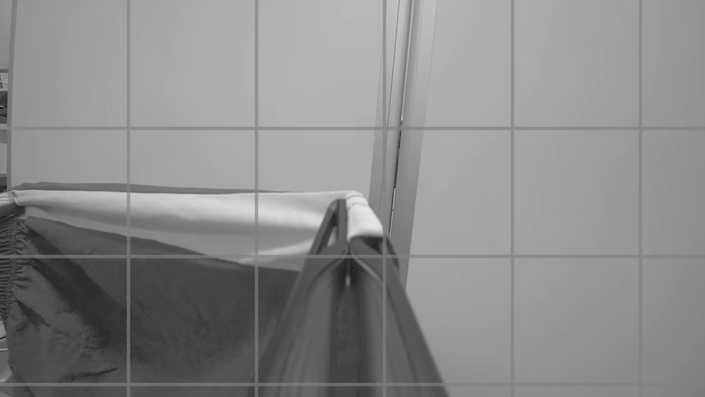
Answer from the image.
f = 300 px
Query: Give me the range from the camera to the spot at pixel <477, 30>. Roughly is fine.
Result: approximately 40 centimeters
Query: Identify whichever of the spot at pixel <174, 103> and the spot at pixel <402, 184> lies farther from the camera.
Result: the spot at pixel <174, 103>
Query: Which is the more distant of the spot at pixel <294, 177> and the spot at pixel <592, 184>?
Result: the spot at pixel <294, 177>
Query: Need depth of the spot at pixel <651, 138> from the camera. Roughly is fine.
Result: approximately 34 centimeters
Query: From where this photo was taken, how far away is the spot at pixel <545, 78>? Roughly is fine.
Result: approximately 38 centimeters
